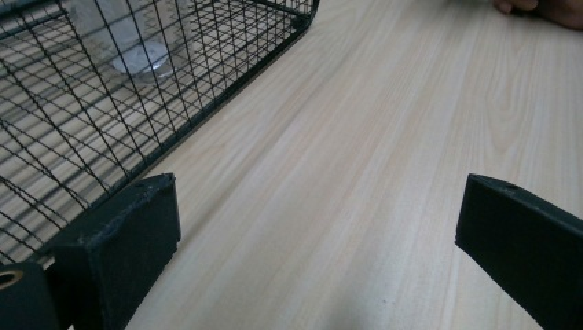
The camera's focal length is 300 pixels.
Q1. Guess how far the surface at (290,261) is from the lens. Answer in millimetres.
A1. 155

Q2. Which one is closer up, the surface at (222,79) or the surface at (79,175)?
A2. surface at (79,175)

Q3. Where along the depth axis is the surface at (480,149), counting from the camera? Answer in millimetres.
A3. 211

